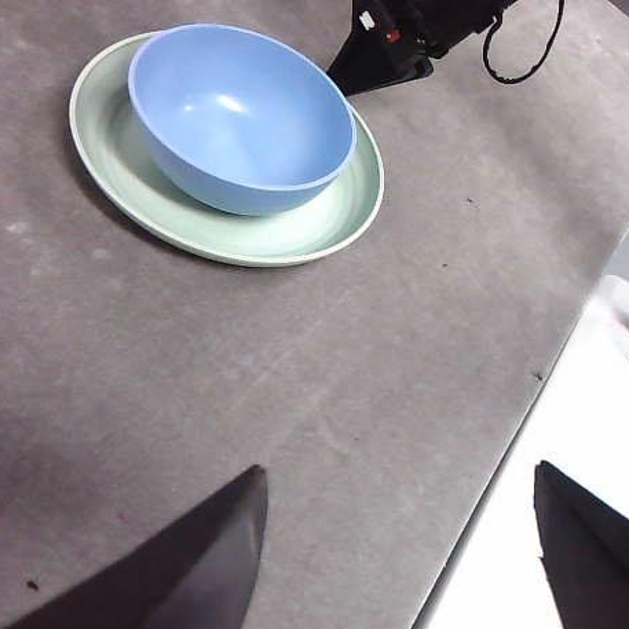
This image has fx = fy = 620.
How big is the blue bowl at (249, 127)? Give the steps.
Actual size ≈ 13.5 cm
Edges: (155, 34), (316, 195)
Apparent size = √((316 - 155)² + (195 - 34)²) = 228 px
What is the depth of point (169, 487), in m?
0.309
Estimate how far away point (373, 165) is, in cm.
46.0
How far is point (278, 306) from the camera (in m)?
0.390
